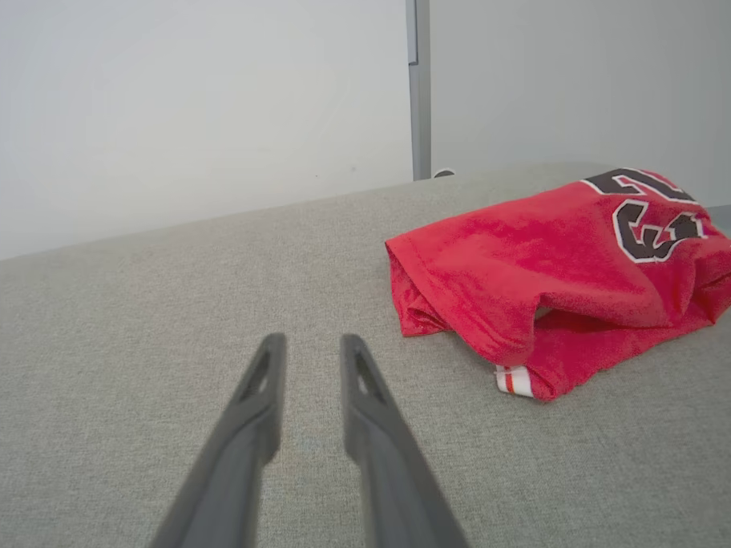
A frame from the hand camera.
Camera distance of the garment located at x=542, y=260 in cm? Roughly is fine. Number only. 28
Is point x=487, y=370 further back in the scene than point x=164, y=71? True or false? False
Please estimate how far point x=161, y=479 lies from the garment located at x=542, y=260. (Unit: cm) Roughly is fine. Number only. 28
